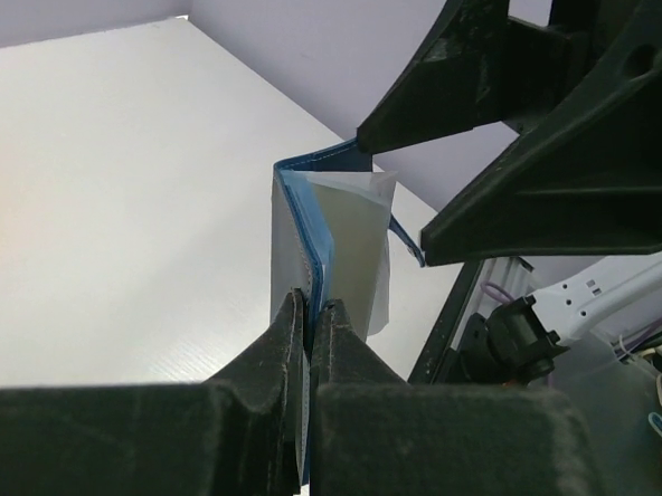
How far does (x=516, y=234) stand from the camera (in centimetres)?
14.8

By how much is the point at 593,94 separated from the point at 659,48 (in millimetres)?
17

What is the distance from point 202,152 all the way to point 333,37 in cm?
32.0

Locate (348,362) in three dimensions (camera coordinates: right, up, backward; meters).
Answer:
(0.003, -0.023, -0.087)

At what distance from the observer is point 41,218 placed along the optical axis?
1.560 ft

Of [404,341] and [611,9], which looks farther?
[404,341]

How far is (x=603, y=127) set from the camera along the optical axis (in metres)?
0.126

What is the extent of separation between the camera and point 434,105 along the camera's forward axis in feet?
0.704

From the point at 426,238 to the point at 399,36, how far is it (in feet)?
2.167

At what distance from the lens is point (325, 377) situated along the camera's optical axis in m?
0.078

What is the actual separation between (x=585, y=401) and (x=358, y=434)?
2.517 ft

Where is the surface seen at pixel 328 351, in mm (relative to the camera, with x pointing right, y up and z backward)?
(-1, -22, -92)

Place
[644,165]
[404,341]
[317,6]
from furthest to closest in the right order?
[317,6]
[404,341]
[644,165]

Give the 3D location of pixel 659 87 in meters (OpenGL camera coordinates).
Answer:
(0.092, 0.045, -0.119)

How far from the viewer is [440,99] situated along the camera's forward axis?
0.701ft

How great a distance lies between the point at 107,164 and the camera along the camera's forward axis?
0.556m

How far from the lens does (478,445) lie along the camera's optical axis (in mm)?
30

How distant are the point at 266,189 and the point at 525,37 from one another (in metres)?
0.489

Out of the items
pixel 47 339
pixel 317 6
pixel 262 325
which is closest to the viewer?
pixel 47 339

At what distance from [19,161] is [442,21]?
51.2cm

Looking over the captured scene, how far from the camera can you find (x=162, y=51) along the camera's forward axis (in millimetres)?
753

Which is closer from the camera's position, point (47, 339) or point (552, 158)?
point (552, 158)

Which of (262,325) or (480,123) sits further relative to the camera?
(262,325)
